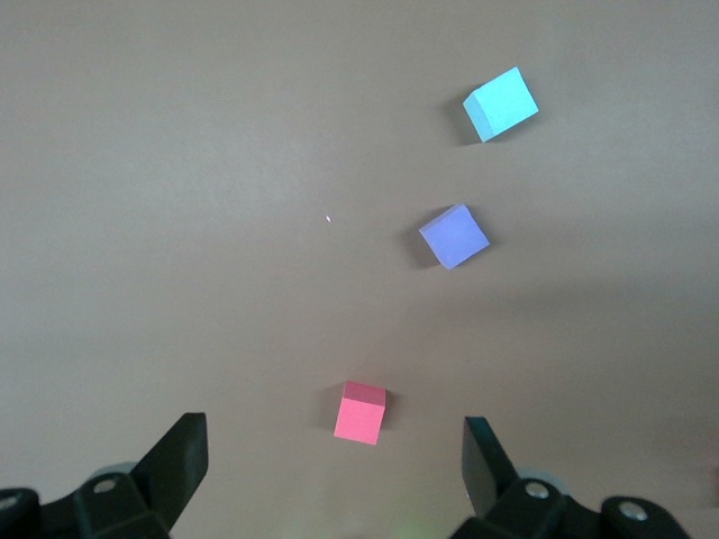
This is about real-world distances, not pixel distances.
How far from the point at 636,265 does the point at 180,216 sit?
25.58 inches

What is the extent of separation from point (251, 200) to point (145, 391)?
34.1 centimetres

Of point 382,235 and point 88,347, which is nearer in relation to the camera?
point 382,235

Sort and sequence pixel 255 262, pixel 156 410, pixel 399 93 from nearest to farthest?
pixel 399 93
pixel 255 262
pixel 156 410

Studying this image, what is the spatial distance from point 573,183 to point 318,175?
35.0 centimetres

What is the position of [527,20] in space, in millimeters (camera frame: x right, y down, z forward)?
(213, -329, 560)

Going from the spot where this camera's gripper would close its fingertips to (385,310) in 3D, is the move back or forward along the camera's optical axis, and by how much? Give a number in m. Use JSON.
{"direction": "forward", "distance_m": 0.469}

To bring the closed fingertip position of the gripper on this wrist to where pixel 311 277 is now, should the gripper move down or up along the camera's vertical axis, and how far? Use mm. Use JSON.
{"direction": "up", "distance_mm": 57}

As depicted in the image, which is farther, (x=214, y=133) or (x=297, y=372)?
(x=297, y=372)

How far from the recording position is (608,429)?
653mm

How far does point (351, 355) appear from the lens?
0.647 meters

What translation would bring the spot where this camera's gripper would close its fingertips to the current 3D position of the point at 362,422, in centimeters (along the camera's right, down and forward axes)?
(0.9, 14.5, 44.3)

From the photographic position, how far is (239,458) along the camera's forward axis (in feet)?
2.245

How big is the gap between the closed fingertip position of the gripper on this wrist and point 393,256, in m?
0.466

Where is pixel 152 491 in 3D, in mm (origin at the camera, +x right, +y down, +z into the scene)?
(-56, 58, 115)

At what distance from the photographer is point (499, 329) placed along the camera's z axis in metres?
0.632

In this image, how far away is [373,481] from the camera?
26.89 inches

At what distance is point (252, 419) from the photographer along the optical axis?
0.671 metres

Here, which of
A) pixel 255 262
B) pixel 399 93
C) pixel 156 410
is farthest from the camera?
pixel 156 410

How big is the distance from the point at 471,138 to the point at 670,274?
34.1cm

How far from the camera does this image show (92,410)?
678 millimetres

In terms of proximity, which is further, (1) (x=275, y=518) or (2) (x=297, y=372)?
(1) (x=275, y=518)

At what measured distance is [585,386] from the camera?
25.29 inches

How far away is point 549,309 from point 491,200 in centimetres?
17.9

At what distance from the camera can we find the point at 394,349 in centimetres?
64.3

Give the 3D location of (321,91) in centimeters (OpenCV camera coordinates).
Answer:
(-5.5, -24.6, 58.3)

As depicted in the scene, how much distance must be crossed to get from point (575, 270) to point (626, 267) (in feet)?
0.232
